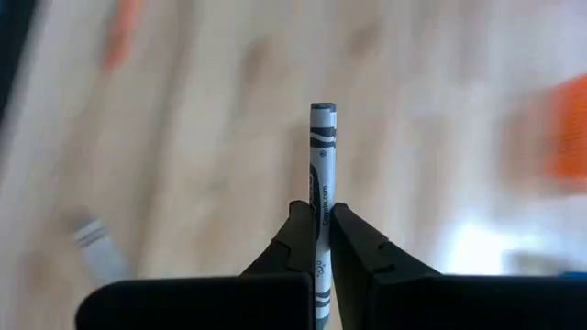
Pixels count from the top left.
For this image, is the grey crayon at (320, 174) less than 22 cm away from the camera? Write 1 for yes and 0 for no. 1
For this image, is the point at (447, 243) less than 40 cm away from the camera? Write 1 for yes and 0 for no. 1
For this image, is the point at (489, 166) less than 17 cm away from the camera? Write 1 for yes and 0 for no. 0
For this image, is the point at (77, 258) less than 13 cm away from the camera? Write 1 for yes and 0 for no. 0
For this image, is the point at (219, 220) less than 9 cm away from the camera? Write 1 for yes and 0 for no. 0
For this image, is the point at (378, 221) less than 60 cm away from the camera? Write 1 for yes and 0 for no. 1
